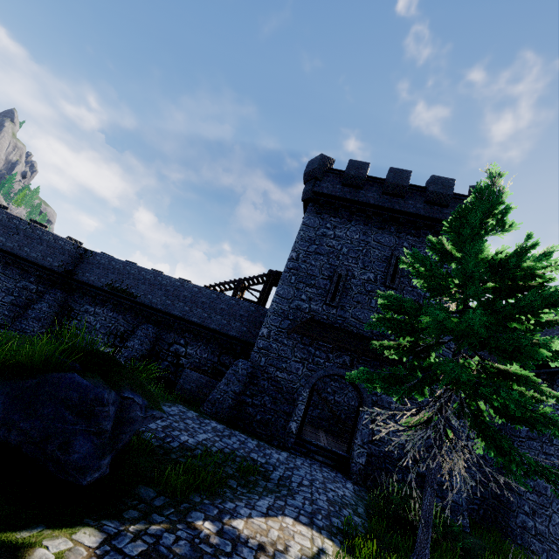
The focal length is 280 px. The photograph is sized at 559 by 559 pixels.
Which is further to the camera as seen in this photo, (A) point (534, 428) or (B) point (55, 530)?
(A) point (534, 428)

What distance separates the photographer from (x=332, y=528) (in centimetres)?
649

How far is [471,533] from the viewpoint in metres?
11.1

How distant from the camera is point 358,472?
41.2 ft

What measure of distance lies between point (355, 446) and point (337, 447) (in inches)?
97.1

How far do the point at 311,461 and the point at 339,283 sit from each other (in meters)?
8.88

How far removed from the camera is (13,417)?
4.07 m

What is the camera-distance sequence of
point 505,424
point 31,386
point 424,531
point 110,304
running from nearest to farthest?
point 31,386 < point 424,531 < point 505,424 < point 110,304

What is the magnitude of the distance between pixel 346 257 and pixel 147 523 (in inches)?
577

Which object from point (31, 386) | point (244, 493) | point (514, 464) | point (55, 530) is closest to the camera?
point (55, 530)

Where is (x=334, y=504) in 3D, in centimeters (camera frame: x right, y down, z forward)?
(156, 644, 801)

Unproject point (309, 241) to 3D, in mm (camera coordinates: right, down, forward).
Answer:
(1865, -2351, 17297)

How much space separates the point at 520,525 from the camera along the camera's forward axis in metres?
12.5

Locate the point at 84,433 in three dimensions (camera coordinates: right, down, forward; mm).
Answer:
(-3094, 2443, 4430)

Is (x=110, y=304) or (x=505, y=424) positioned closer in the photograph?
(x=505, y=424)

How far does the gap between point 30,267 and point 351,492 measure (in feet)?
83.6

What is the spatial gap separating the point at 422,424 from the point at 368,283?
32.2 ft

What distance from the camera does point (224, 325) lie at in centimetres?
1914

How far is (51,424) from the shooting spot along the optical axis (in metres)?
4.25

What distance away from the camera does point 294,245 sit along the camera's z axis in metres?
17.4

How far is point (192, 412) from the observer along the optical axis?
11953 mm

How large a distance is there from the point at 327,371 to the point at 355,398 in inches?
337

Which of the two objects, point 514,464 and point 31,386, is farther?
point 514,464
